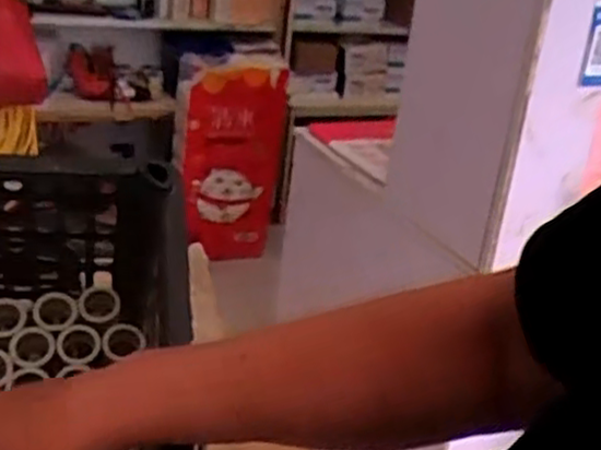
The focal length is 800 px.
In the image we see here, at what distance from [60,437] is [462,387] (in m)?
0.20

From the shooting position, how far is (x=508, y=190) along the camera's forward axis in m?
1.01

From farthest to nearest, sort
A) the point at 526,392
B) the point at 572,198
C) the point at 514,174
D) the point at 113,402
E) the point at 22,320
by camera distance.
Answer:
the point at 572,198
the point at 514,174
the point at 22,320
the point at 113,402
the point at 526,392

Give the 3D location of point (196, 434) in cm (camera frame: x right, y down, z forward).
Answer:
(-5.3, 10.6, 40.8)

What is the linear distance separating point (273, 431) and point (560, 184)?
0.77 m

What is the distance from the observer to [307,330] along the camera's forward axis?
39.9 cm

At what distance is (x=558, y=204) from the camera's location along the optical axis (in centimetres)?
109.2

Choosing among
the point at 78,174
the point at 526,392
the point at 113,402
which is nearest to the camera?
the point at 526,392

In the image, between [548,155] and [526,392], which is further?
[548,155]

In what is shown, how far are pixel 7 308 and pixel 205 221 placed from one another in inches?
91.98

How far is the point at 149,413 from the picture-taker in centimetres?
41.0

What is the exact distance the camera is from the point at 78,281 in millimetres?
637

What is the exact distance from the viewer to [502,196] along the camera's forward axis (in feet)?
3.36

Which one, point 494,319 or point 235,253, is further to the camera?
point 235,253

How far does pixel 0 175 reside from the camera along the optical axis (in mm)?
514

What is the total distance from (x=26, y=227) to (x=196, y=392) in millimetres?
232

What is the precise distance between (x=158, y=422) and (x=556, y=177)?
78.6 cm

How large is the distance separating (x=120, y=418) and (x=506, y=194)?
28.17 inches

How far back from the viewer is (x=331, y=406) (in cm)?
39.8

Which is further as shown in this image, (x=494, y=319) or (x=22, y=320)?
(x=22, y=320)

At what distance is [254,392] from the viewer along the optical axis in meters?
0.40

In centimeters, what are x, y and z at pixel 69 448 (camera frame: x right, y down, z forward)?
(-11.8, 11.4, 41.1)

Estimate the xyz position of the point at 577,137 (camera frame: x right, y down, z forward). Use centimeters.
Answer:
(35.8, -11.4, 103.9)
